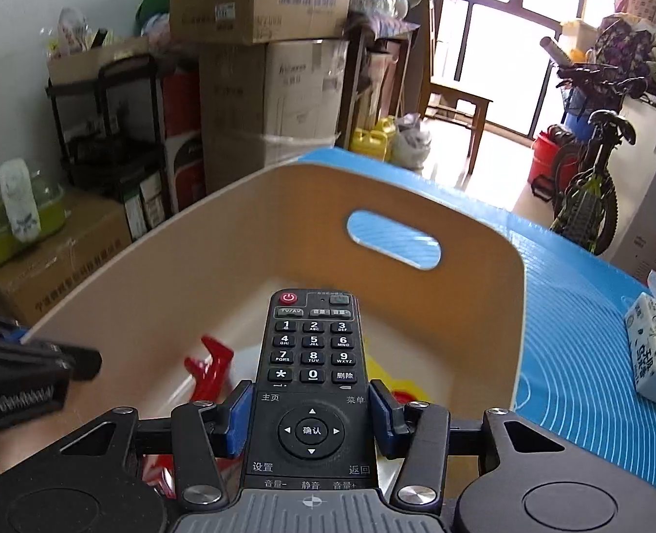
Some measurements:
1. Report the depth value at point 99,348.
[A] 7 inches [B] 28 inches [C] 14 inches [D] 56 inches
[A] 7 inches
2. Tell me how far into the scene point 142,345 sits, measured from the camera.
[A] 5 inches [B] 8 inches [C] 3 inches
[B] 8 inches
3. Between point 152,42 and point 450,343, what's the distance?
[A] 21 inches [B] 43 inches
[B] 43 inches
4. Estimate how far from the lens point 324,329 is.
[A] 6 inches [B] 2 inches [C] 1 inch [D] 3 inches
[A] 6 inches
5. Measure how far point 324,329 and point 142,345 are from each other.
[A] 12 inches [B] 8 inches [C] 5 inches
[C] 5 inches
